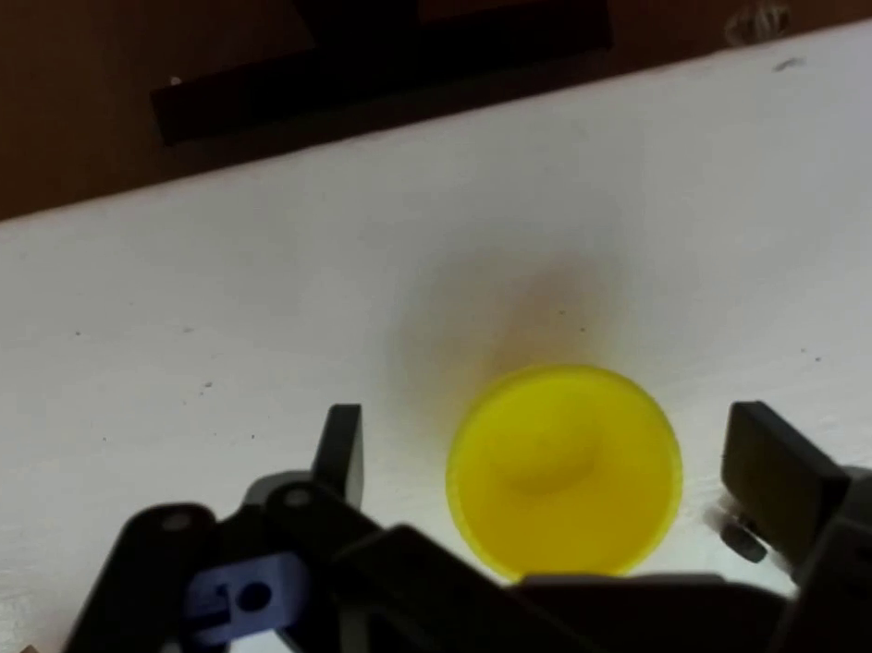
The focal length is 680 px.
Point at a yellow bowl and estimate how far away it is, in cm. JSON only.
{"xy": [566, 467], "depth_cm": 19.5}
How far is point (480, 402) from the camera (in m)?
0.17
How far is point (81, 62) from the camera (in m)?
1.05
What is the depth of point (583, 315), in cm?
19.3
